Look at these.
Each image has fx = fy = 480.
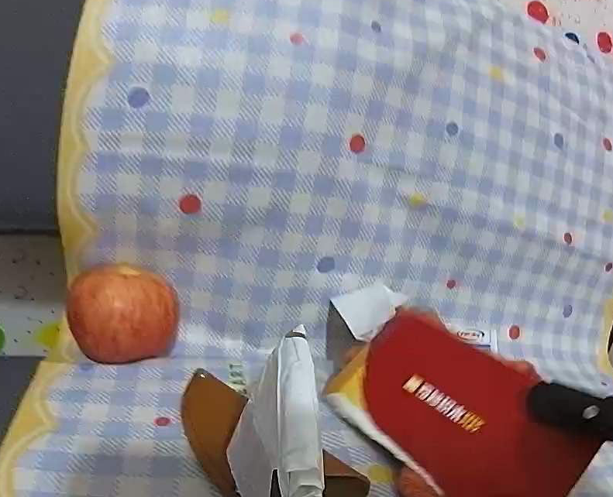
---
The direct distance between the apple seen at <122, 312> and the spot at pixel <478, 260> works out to 307 mm.
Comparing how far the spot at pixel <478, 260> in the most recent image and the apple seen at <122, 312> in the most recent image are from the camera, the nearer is the apple seen at <122, 312> in the most recent image.
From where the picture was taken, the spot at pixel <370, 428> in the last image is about 246 mm away.
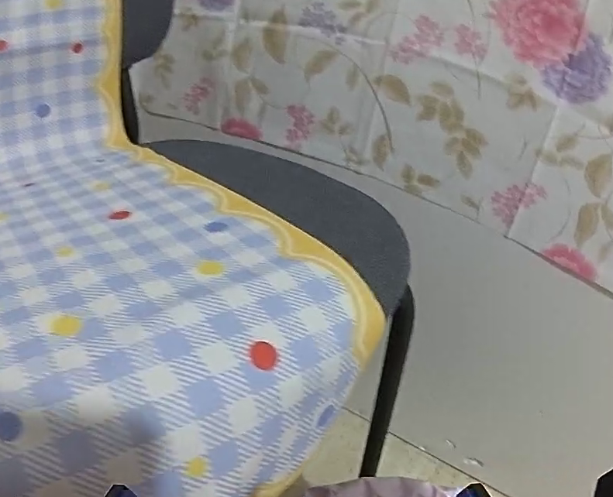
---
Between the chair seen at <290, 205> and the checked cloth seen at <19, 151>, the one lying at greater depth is the checked cloth.
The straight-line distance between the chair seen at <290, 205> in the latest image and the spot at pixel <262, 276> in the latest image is 103 mm.
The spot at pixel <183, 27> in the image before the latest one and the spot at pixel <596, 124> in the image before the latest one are 407 mm apart.
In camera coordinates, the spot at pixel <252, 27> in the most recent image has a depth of 650 mm.
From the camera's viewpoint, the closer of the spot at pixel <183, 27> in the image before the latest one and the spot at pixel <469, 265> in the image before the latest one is the spot at pixel <183, 27> in the image before the latest one.
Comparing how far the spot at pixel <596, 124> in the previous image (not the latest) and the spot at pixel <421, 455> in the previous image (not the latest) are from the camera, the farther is the spot at pixel <596, 124> in the previous image (not the latest).
